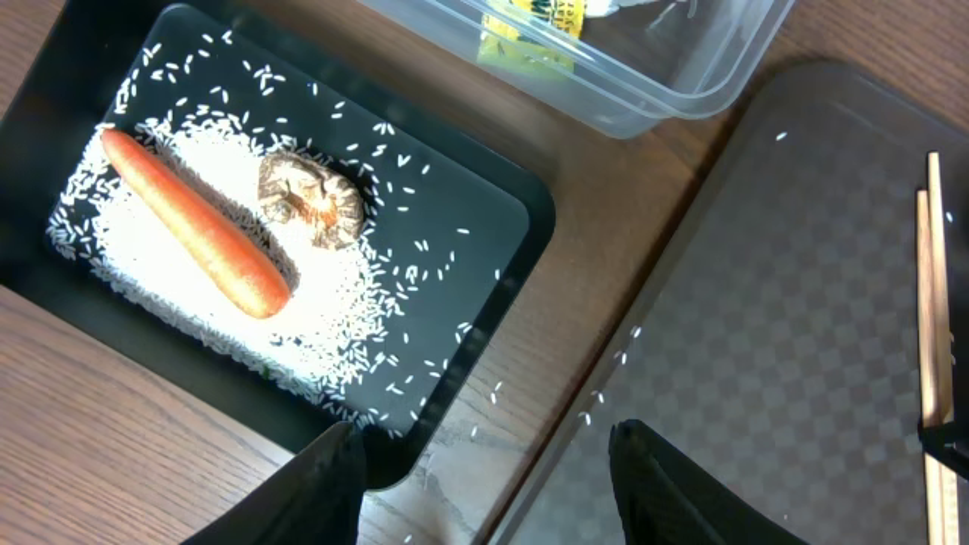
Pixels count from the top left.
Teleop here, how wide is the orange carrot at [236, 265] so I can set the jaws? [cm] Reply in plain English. A grasp on the orange carrot at [236, 265] requires a jaw opening of about 2.4 centimeters.
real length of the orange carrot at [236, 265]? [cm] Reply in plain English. The longest side of the orange carrot at [236, 265] is approximately 13.9 centimeters.
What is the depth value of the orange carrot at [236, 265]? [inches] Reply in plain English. The camera sees the orange carrot at [236, 265] at a depth of 10.3 inches.
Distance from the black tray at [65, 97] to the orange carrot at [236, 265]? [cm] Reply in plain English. The segment joining the orange carrot at [236, 265] and the black tray at [65, 97] has a length of 13.6 centimeters.
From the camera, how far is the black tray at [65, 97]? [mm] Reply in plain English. In camera coordinates, the black tray at [65, 97] has a depth of 268 millimeters.
